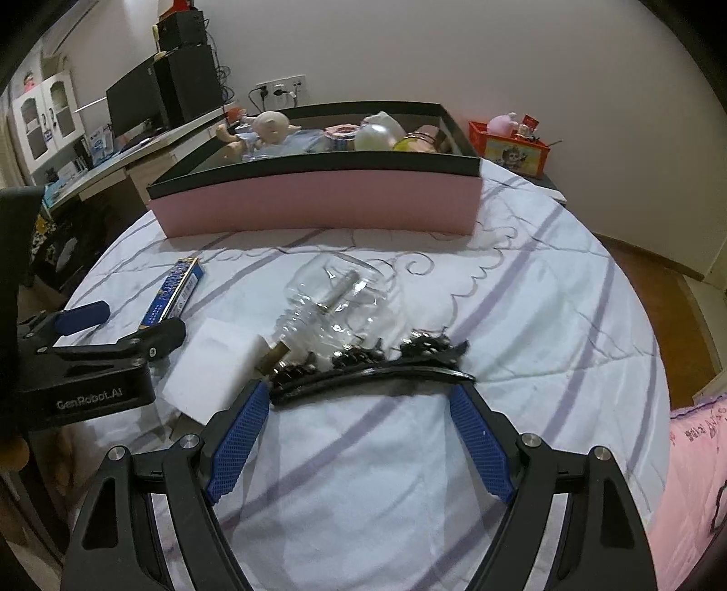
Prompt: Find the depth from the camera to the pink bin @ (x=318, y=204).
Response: Around 187 millimeters.

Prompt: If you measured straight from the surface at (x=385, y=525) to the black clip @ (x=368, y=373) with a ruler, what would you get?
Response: Around 65 millimeters.

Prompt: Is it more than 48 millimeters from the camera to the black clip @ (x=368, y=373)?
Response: Yes.

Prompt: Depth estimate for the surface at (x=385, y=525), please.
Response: Around 83 millimeters.

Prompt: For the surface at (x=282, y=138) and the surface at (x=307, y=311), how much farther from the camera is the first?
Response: Around 102 millimeters.

